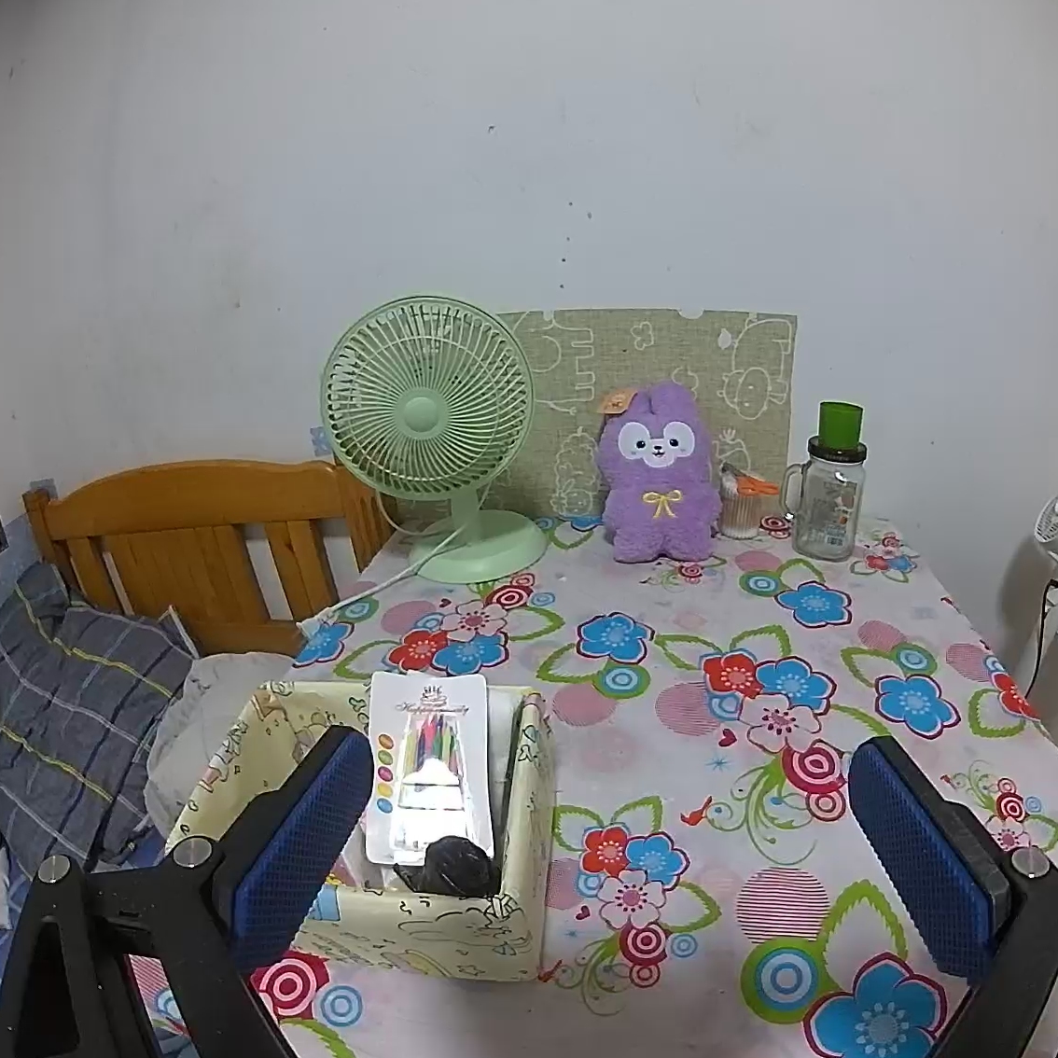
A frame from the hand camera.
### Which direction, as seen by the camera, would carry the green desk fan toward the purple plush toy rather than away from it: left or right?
right

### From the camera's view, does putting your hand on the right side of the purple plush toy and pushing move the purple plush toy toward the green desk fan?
yes

